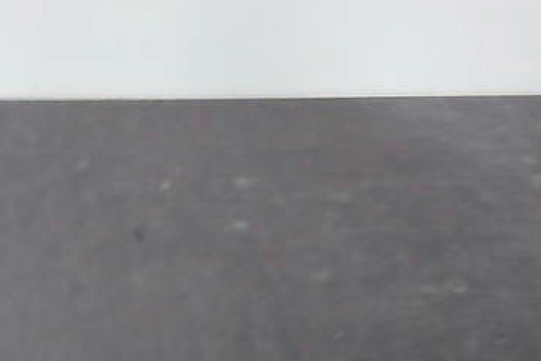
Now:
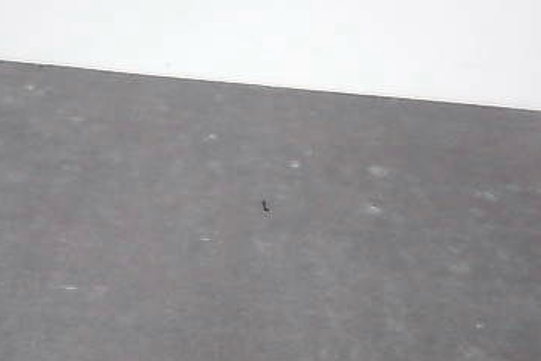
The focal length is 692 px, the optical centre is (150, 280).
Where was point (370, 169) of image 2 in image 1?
[235, 181]
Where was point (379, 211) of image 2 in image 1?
[245, 226]
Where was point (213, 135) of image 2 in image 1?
[84, 162]
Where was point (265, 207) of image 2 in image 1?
[139, 236]
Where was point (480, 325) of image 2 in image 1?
[339, 333]
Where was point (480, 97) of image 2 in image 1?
[333, 90]
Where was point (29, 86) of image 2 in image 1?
out of view
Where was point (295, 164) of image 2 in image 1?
[165, 185]
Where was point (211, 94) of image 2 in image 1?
[80, 115]
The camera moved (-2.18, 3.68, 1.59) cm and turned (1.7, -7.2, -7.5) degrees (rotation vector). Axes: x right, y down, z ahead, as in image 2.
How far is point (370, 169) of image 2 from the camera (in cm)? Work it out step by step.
Match in image 1: (235, 181)
Lens distortion: small
With the camera's turn undone = (235, 181) rotated by (-1.7, 7.2, 7.5) degrees = (336, 218)
Parallax in y = 218 - 169 = 49 px
Pixels from centre = 218 - 280 = -62 px
Depth = (focal length · move down - pixels from centre · move ahead) / parallax = (692 · 3.68 - (-62) · 1.59) / 49 = (2546.56 - (-98.58)) / 49 = 2645.14 / 49 = 54.0 cm
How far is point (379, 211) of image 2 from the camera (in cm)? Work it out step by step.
Match in image 1: (245, 226)
Lens distortion: small
With the camera's turn undone = (245, 226) rotated by (-1.7, 7.2, 7.5) degrees = (340, 264)
Parallax in y = 264 - 211 = 53 px
Pixels from centre = 264 - 280 = -16 px
Depth = (focal length · move down - pixels from centre · move ahead) / parallax = (692 · 3.68 - (-16) · 1.59) / 53 = (2546.56 - (-25.44)) / 53 = 2572 / 53 = 48.5 cm
